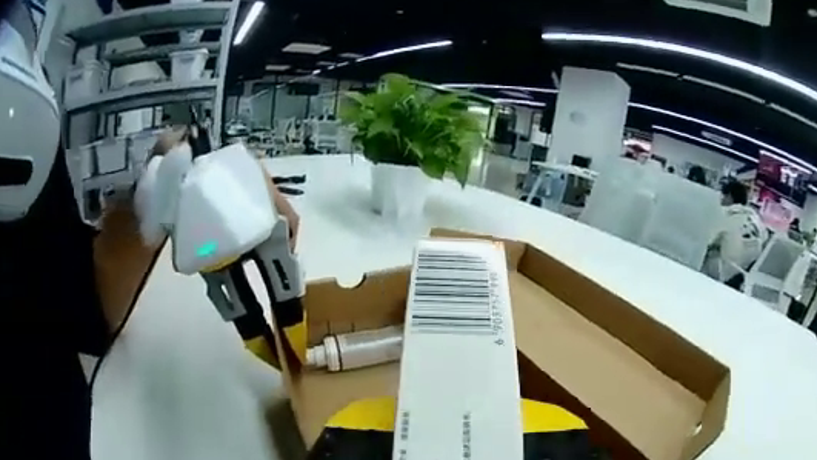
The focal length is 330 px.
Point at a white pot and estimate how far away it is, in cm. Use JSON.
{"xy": [399, 186], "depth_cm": 73.6}
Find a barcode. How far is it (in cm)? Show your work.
Location: (451, 294)
Opposite edges: (413, 292), (490, 292)
Apparent size = 490 − 413 = 77 px
Physical size ≈ 2.1 cm
Distance from the camera = focal length × physical size / apparent size = 330 × 2.1 / 77 = 9.0 cm
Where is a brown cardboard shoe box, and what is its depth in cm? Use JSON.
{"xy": [650, 394], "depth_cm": 20.5}
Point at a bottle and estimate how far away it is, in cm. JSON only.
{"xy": [348, 351], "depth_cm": 29.0}
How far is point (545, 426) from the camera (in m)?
0.078
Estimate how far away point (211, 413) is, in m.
0.210
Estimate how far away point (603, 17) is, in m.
2.544
